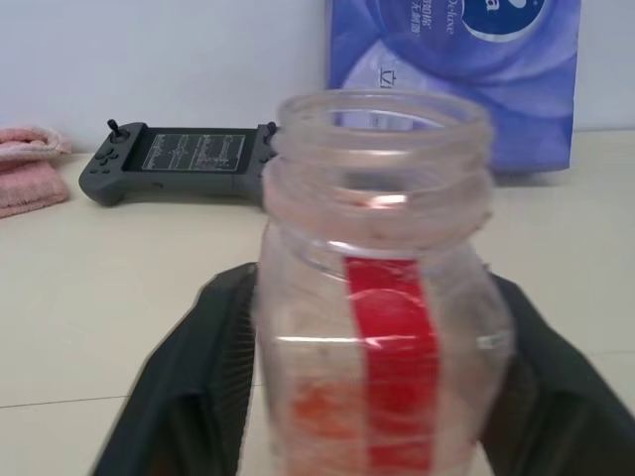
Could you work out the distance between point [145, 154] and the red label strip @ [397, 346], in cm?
37.2 centimeters.
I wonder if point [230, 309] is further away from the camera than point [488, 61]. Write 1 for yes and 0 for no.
0
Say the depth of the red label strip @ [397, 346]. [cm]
6.1 centimeters.
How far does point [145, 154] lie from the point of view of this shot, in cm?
37.3 centimeters.
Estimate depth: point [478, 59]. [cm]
35.7 centimeters.
